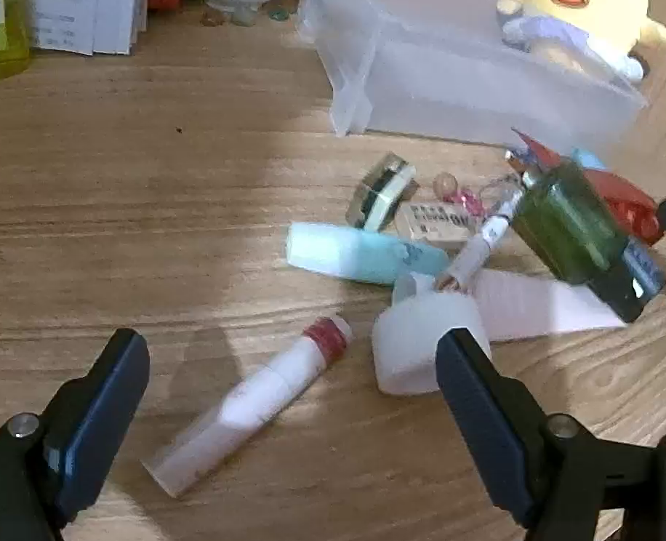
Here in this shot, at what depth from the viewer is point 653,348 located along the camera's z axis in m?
0.216

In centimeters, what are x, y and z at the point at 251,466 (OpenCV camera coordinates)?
(-2.5, 6.3, 13.2)

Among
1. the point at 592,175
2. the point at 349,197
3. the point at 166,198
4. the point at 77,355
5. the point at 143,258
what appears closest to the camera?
the point at 77,355

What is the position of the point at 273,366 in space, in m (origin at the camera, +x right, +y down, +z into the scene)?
(-0.019, 0.032, 0.146)

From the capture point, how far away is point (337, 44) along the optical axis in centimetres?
24.9

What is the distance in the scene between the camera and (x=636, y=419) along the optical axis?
0.598 ft

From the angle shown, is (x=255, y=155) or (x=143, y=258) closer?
(x=143, y=258)

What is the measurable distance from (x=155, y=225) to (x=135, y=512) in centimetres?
11.6

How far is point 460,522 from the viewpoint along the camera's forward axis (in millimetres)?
137

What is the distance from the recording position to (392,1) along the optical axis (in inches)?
13.04

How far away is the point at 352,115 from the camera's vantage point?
0.243m

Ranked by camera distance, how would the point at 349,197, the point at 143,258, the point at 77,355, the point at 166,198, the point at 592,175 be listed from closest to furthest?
the point at 77,355
the point at 143,258
the point at 166,198
the point at 349,197
the point at 592,175

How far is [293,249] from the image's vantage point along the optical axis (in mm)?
177

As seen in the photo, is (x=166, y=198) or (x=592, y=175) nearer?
(x=166, y=198)

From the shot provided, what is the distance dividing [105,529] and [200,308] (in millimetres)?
88

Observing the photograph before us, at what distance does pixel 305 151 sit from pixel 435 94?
0.086 meters

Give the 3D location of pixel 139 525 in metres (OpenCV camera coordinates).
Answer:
(-0.055, 0.079, 0.110)

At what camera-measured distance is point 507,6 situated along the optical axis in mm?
355

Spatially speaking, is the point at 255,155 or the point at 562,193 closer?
the point at 562,193

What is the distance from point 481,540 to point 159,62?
1.021 ft

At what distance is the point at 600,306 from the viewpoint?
0.686ft

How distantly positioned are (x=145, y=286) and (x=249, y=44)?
22.0 centimetres

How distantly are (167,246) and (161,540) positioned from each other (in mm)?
114
